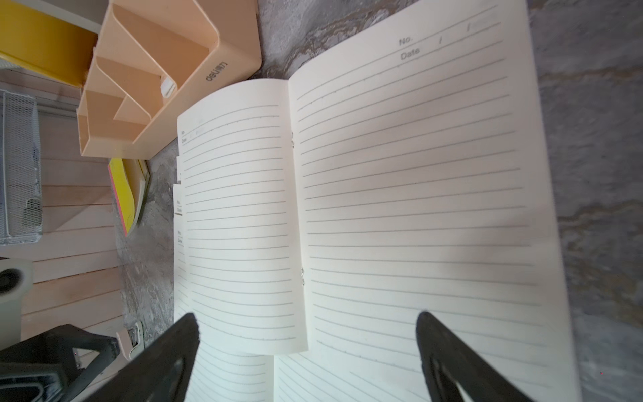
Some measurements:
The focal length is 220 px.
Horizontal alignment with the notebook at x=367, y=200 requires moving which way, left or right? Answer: Right
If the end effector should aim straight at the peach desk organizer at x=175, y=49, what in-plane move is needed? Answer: 5.5 inches to the left, 4.4 inches up
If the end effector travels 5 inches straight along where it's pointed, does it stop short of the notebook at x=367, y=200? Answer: Nope
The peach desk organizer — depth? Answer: 9.0 inches
